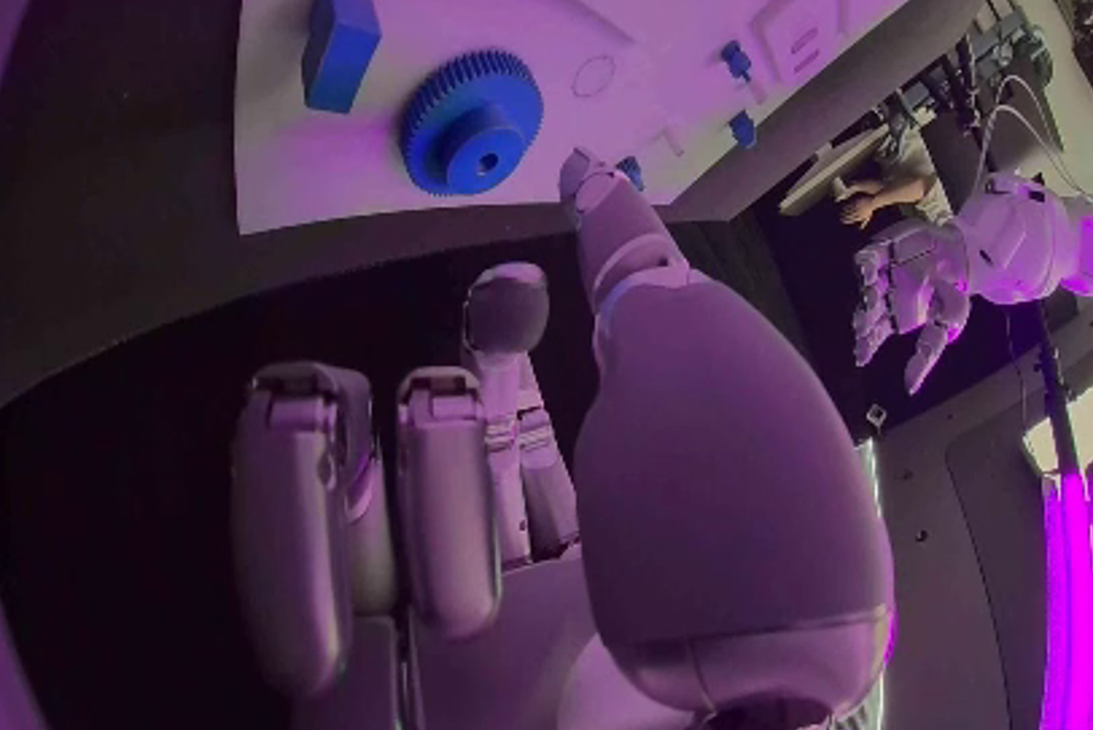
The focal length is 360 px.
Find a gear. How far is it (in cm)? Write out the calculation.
Pixel: (472, 122)
Edge pixels: (413, 181), (527, 67)
Size in pixels = sqrt((527 - 413)**2 + (181 - 67)**2) = 161 px
Actual size ~ 5.8 cm
Distance = focal length * actual size / size in pixels = 360 * 5.8 / 161 = 13.0 cm
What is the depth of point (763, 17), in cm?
16.6
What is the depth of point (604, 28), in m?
0.135
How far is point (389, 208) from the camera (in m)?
0.159
